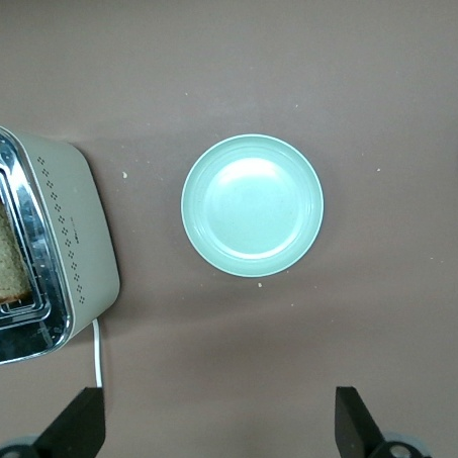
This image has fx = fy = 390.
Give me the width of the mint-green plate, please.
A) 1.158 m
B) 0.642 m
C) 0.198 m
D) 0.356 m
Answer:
C) 0.198 m
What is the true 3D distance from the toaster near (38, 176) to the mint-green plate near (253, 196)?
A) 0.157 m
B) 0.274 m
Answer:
B) 0.274 m
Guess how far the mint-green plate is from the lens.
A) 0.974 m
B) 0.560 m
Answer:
B) 0.560 m
